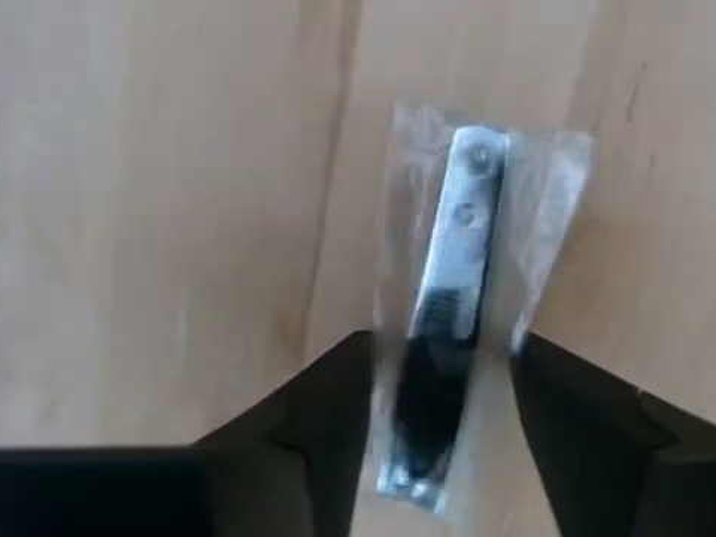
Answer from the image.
Quick one: depth of the wrapped nail clipper at pixel (452, 305)?
0.097 m.
What is the true 3D distance from the wrapped nail clipper at pixel (452, 305) to the table at pixel (114, 224)?
0.074 m.
does the camera sit more than 0.05 m from the table at pixel (114, 224)
Yes.
From the camera's point of view, is the spot at (184, 275) more than 0.04 m away?
Yes.
how far behind the spot at (548, 160), depth-wise, is the spot at (190, 431)?
0.028 m.
